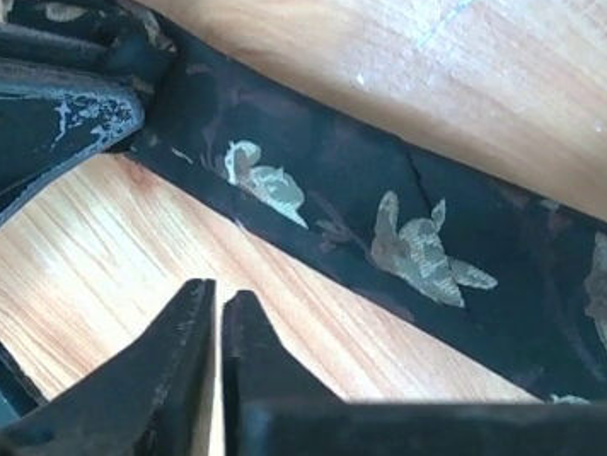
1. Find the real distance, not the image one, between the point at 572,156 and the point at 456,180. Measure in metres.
approx. 0.024 metres
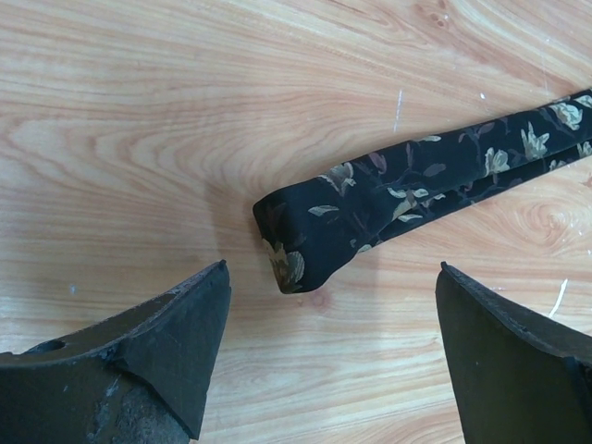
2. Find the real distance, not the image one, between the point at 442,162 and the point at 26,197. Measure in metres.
approx. 0.175 metres
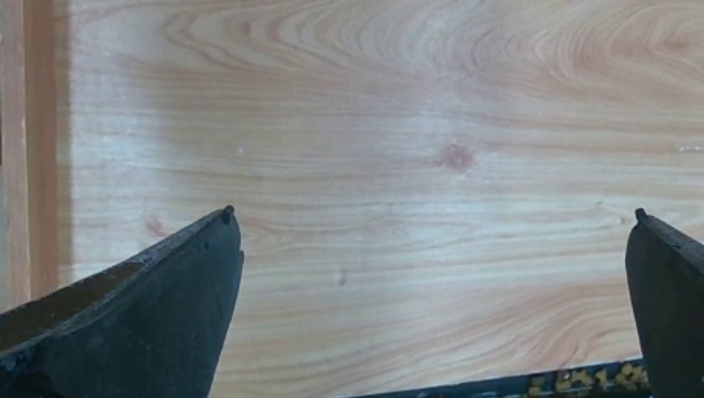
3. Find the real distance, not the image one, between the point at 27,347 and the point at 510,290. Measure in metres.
approx. 0.275 metres
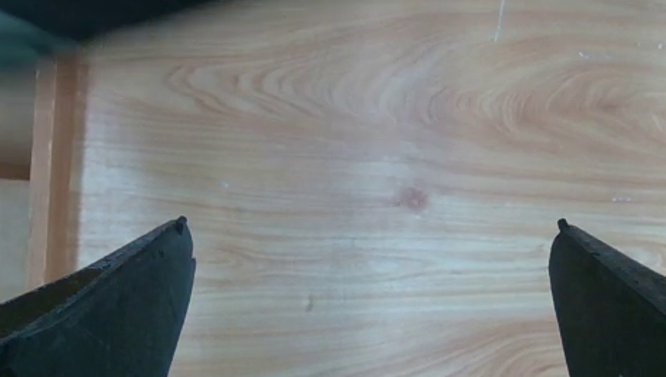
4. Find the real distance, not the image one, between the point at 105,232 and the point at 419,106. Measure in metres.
approx. 0.162 metres
